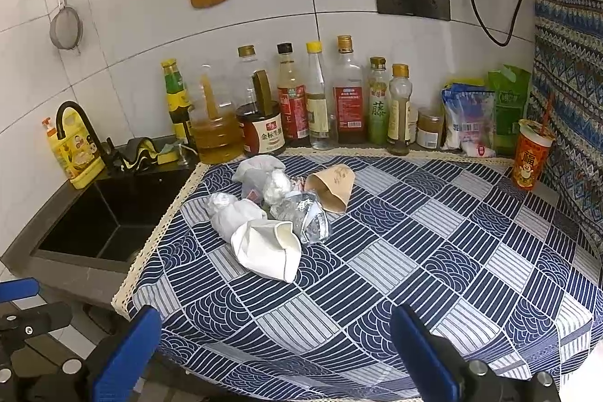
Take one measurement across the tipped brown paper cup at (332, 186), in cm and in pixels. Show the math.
True size: about 7.9 cm
Endpoints: (306, 180), (351, 191)
Apparent size = sqrt((351 - 306)^2 + (191 - 180)^2) = 46 px
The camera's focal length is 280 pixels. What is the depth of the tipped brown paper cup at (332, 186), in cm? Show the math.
Depth = focal length * true size / apparent size = 280 * 7.9 / 46 = 48.1 cm
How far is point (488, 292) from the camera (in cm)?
29.4
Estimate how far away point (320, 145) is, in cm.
61.2
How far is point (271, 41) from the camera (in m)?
0.537
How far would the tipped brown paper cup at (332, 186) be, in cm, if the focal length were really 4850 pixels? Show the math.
Depth = focal length * true size / apparent size = 4850 * 7.9 / 46 = 832.9 cm
